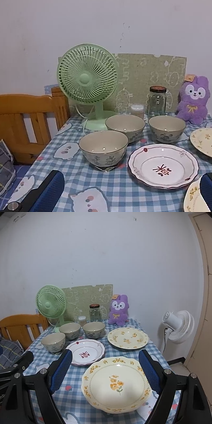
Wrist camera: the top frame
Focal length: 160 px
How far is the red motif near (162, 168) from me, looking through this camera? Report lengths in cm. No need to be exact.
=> Approximately 38 cm.
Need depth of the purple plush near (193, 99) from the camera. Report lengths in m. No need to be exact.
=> Depth: 0.61 m.
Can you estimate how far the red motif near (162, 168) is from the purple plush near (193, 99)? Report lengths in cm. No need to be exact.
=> About 37 cm apart.
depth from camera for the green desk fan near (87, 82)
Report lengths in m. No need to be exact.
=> 0.52 m, roughly.
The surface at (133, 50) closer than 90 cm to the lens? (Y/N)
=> Y.
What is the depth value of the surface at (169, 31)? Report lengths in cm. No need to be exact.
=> It's about 63 cm away.
